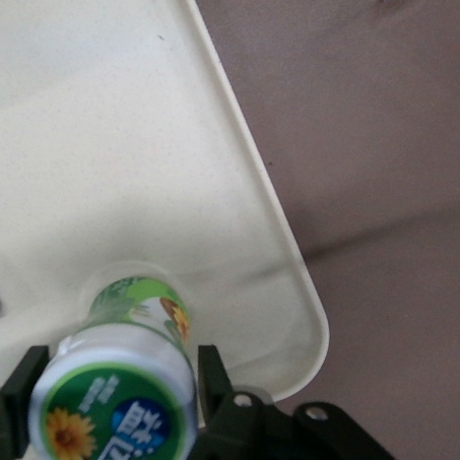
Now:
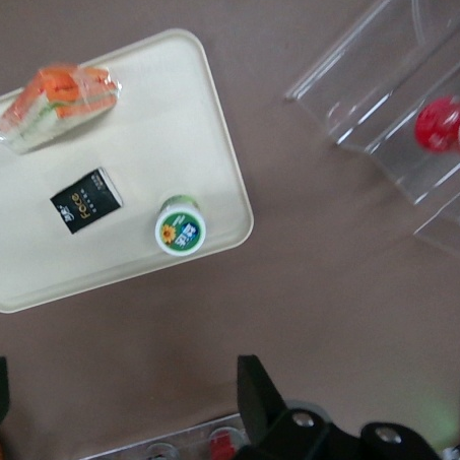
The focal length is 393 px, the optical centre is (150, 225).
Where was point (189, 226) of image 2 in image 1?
[138, 412]
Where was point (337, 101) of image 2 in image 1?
out of view
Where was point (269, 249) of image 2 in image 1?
[371, 388]
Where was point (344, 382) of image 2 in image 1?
out of view
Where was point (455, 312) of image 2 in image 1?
out of view
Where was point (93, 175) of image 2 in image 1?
out of view
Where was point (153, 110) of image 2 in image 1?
[44, 73]
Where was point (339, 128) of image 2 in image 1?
out of view
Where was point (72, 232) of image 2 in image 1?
out of view
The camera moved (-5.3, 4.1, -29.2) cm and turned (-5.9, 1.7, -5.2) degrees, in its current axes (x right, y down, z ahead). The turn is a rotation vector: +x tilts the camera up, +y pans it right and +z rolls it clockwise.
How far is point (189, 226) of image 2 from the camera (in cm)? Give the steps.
Same point in image 1: (138, 412)
Lens distortion: small
Without the rotation = (138, 412) rotated by (5.9, -1.7, 5.2) degrees = (113, 363)
Parallax in y = 363 - 226 = 137 px
Pixels from centre = 363 - 225 = 138 px
Depth = (focal length * move down - pixels from centre * move ahead) / parallax = (393 * 4.1 - 138 * (-29.2)) / 137 = (1611.3 - (-4029.6)) / 137 = 5640.9 / 137 = 41.2 cm
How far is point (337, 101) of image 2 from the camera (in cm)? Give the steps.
Same point in image 1: out of view, so can't triangulate
Depth ~ 45.2 cm
